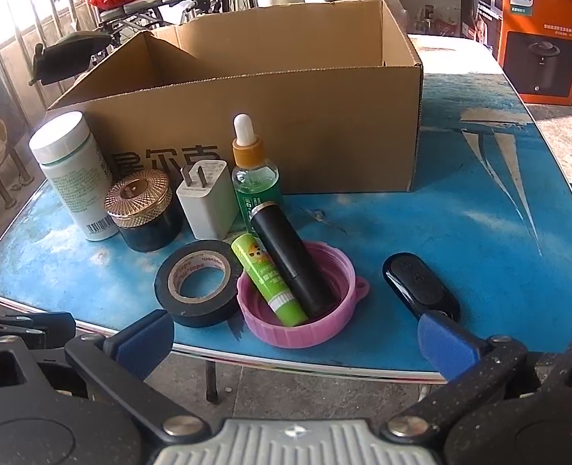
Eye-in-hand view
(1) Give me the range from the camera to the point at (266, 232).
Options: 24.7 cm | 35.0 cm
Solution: 24.7 cm
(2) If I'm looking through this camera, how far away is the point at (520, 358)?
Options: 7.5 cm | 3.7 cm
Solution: 7.5 cm
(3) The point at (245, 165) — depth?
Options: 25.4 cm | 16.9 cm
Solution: 25.4 cm
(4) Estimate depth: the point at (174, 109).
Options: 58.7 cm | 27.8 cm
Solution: 27.8 cm
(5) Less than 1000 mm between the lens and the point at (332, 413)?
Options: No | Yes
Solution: Yes
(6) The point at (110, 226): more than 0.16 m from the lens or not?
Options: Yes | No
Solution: Yes
